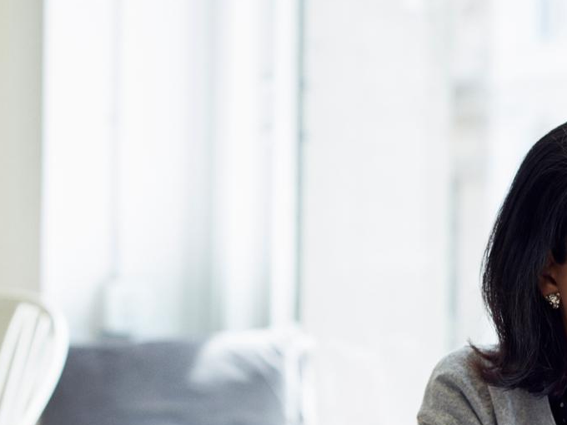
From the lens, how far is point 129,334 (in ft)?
10.3

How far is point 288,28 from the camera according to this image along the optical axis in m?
3.08

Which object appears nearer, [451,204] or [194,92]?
[451,204]

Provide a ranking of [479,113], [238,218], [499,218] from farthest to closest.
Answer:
[238,218]
[479,113]
[499,218]

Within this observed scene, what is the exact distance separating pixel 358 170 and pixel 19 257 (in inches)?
36.7

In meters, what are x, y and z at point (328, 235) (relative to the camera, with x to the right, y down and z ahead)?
(0.09, 0.05, 2.92)

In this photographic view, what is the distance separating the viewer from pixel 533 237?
147cm

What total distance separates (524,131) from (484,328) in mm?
373

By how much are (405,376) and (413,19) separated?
2.31ft

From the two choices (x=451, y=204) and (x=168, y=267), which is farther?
(x=168, y=267)

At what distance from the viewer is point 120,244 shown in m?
3.21

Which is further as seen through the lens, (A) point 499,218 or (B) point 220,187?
(B) point 220,187

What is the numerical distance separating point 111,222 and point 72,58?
39 centimetres

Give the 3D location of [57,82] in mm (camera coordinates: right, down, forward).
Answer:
(-524, -299, 3197)

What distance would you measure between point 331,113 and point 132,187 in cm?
56

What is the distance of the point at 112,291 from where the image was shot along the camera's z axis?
3.15 meters

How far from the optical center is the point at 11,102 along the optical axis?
3.34 meters

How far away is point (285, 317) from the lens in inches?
120

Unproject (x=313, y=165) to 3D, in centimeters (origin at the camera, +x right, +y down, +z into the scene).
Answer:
(6, -10, 297)

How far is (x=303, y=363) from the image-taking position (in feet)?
9.03

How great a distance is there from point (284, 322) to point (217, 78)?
602 millimetres

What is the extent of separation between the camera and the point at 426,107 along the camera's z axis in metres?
2.69

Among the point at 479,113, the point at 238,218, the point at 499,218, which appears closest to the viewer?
the point at 499,218
